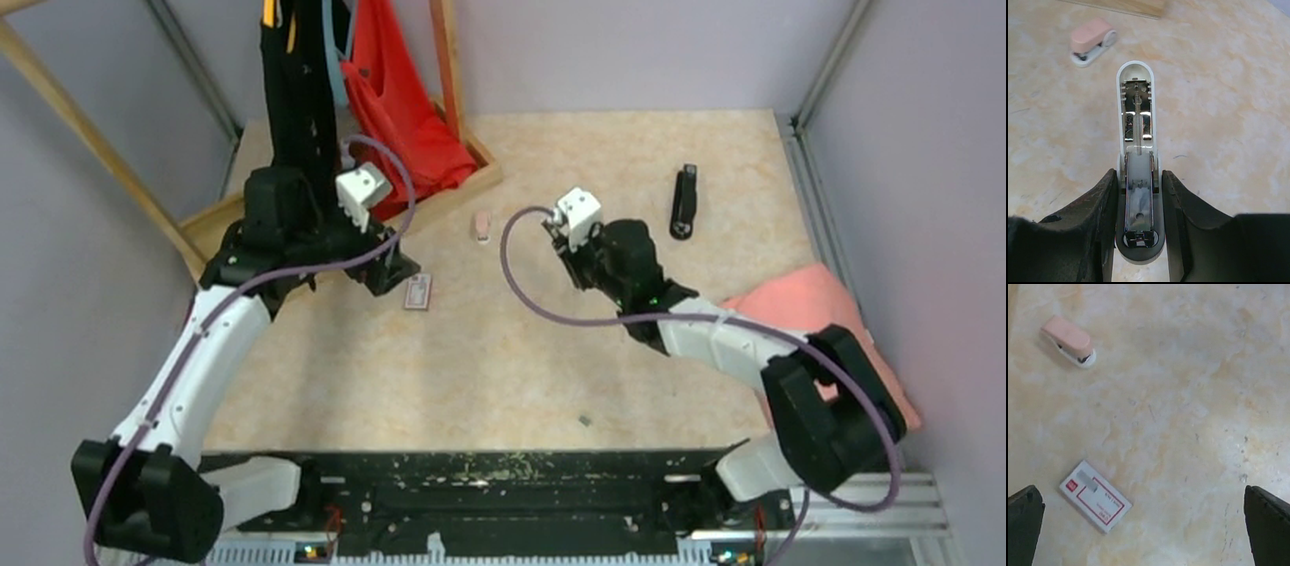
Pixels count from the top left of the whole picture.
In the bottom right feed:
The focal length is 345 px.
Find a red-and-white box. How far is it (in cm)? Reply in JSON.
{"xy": [1096, 496], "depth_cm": 34.2}
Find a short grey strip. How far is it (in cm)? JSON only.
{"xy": [1085, 477], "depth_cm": 34.6}
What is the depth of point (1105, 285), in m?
0.408
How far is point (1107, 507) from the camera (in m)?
0.341
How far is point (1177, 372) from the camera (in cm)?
38.8
